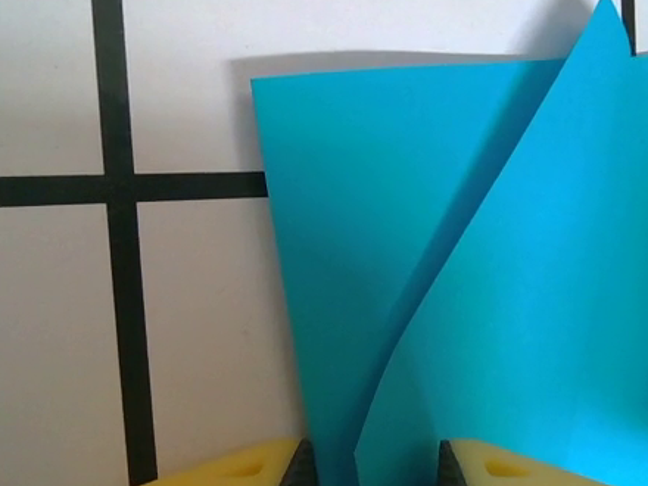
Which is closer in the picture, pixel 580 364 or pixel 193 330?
pixel 193 330

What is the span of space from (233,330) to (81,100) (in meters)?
0.039

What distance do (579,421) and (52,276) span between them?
0.316 feet

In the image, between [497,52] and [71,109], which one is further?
[497,52]

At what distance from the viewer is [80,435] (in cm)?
8.3

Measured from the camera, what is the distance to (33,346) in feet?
0.265

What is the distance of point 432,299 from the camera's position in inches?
3.83

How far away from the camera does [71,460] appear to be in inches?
3.25

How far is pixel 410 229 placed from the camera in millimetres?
97

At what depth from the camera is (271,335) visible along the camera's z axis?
92 mm

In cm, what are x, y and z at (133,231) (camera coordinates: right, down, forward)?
(-2.7, -0.2, 8.5)

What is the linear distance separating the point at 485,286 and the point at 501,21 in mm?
49

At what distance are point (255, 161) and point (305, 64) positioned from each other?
0.018 meters

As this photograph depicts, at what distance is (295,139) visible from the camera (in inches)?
3.56

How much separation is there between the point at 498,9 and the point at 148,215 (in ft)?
0.237

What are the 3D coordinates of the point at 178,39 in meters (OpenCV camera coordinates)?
(-0.021, -0.030, 0.086)

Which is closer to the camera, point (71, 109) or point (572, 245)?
point (71, 109)

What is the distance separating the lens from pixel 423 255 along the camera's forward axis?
98 mm

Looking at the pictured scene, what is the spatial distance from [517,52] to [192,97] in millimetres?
61

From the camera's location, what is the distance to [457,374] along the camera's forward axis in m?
0.099

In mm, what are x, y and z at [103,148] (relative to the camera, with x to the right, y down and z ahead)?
(-30, -13, 83)
